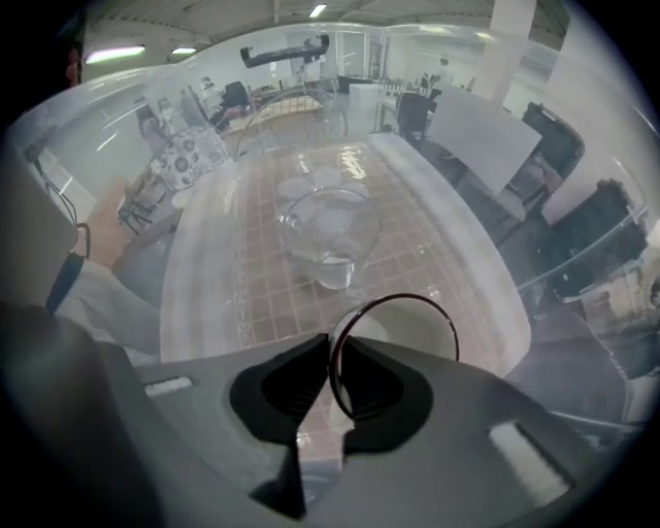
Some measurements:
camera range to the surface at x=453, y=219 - 9.8 inches
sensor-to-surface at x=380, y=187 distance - 11.3 inches
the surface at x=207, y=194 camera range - 12.3 inches
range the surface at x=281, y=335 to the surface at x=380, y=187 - 12.1 inches
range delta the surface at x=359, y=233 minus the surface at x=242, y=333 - 2.3 inches
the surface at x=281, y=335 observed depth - 7.1 inches
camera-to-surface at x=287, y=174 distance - 12.5 inches
